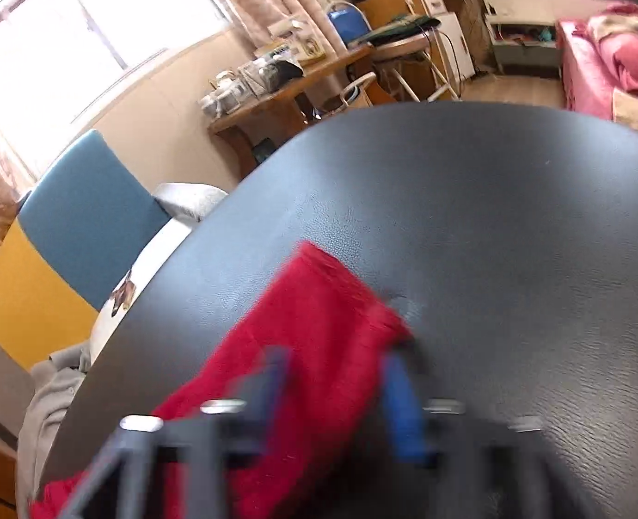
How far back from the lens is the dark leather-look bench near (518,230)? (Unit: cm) 14.5 cm
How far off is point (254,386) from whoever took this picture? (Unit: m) 0.087 m
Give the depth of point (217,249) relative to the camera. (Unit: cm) 31.5 cm
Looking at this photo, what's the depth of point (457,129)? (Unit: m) 0.246 m
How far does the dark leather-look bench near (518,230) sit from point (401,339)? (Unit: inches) 4.0 in
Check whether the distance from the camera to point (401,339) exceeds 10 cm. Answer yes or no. Yes
